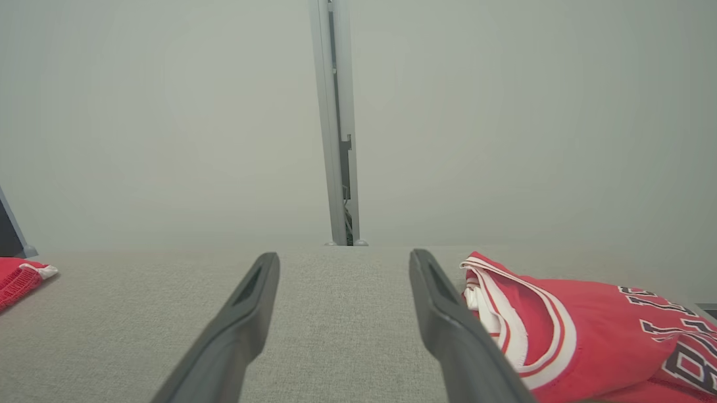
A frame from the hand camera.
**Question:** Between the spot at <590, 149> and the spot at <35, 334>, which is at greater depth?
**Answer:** spot at <590, 149>

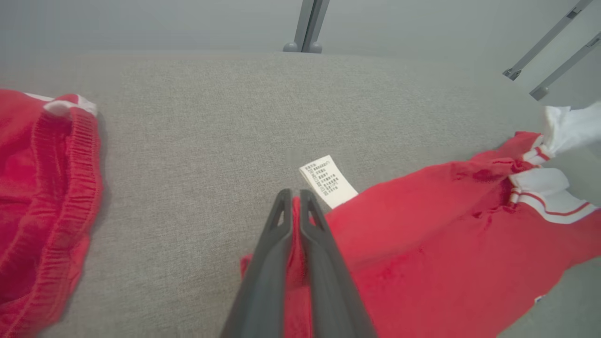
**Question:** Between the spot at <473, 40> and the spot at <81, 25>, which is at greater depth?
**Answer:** spot at <473, 40>

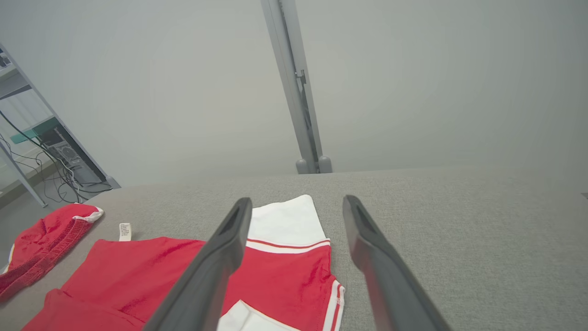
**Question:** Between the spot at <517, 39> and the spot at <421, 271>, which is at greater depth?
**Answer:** spot at <517, 39>

